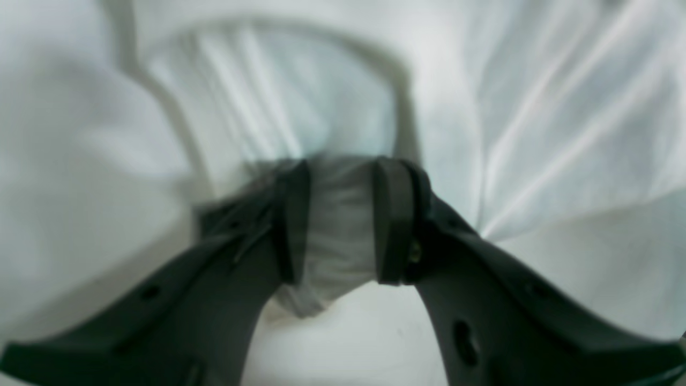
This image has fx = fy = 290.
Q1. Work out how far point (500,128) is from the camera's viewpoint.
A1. approx. 12 cm

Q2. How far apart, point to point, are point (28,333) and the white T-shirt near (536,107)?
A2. approx. 23 cm

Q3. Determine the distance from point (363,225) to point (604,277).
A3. approx. 14 cm

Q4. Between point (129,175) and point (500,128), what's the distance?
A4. approx. 15 cm

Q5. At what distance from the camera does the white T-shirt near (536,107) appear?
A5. approx. 12 cm

